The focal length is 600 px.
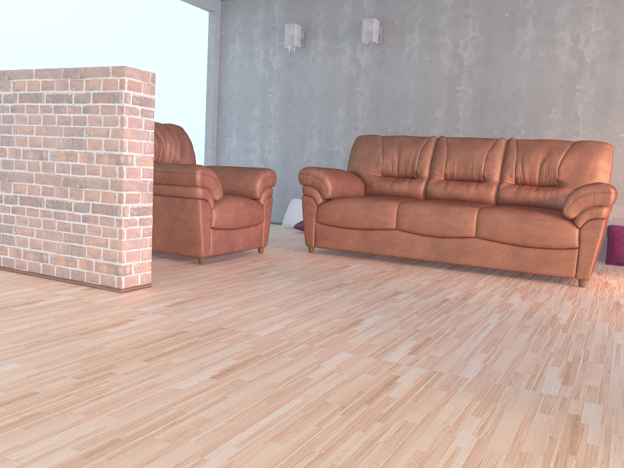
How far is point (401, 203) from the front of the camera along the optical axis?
4.22 metres

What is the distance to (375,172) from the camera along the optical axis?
4997mm

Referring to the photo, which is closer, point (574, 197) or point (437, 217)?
point (574, 197)

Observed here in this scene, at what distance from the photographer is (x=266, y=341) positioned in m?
2.19

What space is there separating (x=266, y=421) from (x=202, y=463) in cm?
26

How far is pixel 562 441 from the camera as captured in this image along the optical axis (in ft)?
4.82

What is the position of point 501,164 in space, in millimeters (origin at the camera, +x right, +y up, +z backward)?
(1454, 531, -4556)

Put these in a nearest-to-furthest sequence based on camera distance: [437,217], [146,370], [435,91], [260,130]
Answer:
[146,370]
[437,217]
[435,91]
[260,130]

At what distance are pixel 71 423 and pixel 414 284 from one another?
93.4 inches

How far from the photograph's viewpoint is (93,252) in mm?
2937

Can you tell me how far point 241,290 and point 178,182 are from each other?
38.4 inches

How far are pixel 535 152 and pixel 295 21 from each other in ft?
10.1

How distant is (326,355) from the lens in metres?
2.06

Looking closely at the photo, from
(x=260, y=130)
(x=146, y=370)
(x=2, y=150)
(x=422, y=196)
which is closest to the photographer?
(x=146, y=370)

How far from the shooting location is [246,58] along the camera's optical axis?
266 inches

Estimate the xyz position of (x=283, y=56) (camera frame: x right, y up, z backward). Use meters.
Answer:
(-0.31, 1.93, -6.52)

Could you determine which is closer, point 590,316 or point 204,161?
point 590,316

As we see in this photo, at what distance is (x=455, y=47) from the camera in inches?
222

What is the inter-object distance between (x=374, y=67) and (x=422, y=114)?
2.32ft

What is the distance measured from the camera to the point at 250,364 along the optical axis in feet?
6.33

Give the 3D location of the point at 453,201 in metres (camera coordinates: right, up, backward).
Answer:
(1.06, 0.25, -4.48)

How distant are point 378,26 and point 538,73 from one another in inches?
63.4

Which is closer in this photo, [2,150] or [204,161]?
[2,150]
